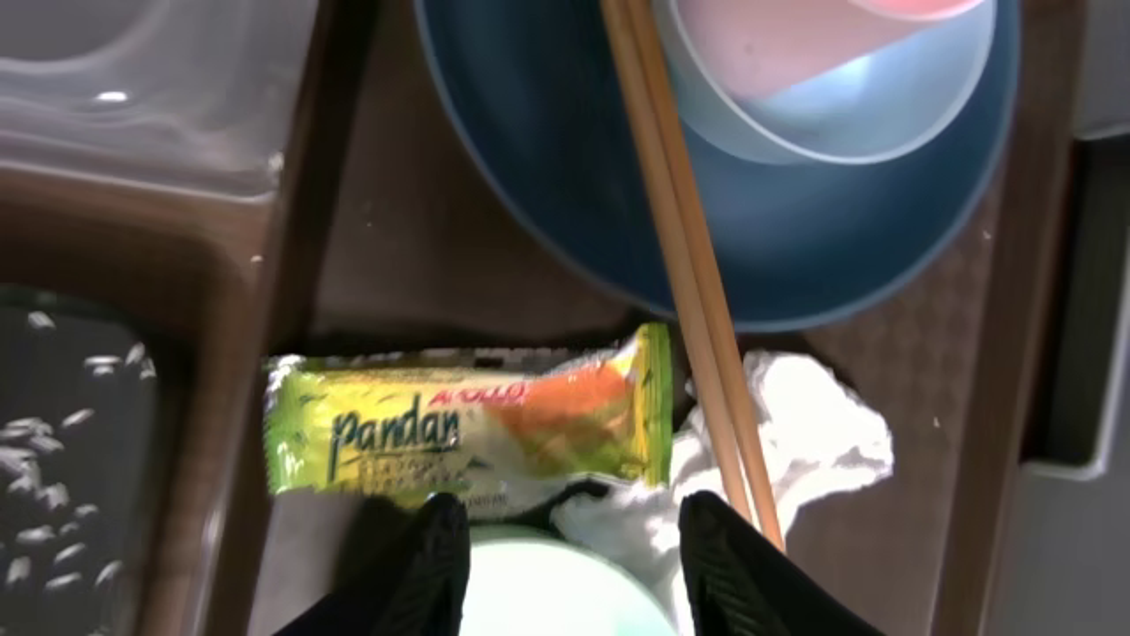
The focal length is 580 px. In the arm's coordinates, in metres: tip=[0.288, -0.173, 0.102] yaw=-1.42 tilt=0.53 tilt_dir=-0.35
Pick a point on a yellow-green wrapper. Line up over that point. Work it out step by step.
Yellow-green wrapper: at (468, 430)
Spot straight below the gripper: (484, 420)
Error right in the image ≈ -0.004 m
Error up in the image ≈ -0.002 m
Image right, in the arm's axes = (cos(yaw), sin(yaw)) = (cos(-1.42), sin(-1.42)) = (0.150, -0.989)
Image up, in the arm's axes = (-sin(yaw), cos(yaw)) = (0.989, 0.150)
Move = error right · image right + error up · image up = -0.004 · (0.150, -0.989) + (-0.002) · (0.989, 0.150) = (-0.003, 0.004) m
Goal = tip + move = (0.288, -0.173) + (-0.003, 0.004) = (0.285, -0.169) m
Distance to move = √((-0.003)² + 0.004²) = 0.005 m
Already lined up (within 0.02 m)? 0.005 < 0.02, so yes
